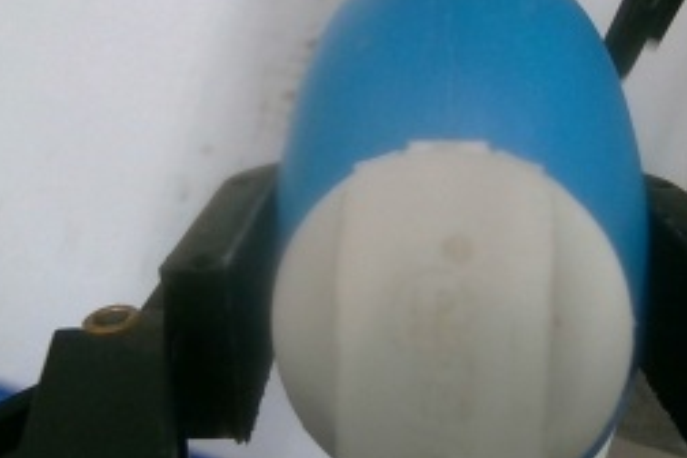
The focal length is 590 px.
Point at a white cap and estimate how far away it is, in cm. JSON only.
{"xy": [453, 312], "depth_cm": 5.8}
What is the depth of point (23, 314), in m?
0.368
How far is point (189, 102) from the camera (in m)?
0.363
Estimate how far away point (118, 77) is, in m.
0.365
